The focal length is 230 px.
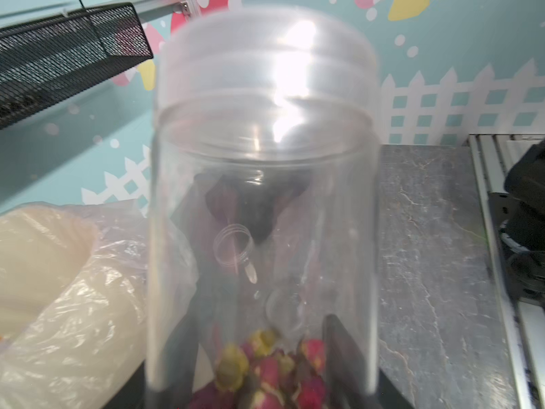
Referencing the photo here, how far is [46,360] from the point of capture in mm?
117

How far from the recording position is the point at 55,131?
441 millimetres

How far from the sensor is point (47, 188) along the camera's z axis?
442mm

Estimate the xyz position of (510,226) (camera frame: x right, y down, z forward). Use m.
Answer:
(0.359, 0.031, 0.371)

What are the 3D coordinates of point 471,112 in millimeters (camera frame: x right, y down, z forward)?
(467, -203, 564)

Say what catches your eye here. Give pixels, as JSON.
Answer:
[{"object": "moldy dried flower tea", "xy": [267, 368]}]

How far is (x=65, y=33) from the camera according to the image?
401 millimetres

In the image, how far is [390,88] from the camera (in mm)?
593

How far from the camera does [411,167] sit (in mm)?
556

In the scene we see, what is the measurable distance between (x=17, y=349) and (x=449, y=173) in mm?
668

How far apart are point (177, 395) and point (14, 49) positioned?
574 mm

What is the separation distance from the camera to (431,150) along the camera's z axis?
588 millimetres

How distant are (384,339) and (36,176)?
0.67m

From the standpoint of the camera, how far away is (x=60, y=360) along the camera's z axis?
119 millimetres

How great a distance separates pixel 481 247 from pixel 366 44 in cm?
46.5

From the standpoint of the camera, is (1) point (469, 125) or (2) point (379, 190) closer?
(2) point (379, 190)

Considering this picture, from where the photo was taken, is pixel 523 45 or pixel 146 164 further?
pixel 146 164

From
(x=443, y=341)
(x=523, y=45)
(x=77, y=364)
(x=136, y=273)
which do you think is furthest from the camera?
(x=523, y=45)
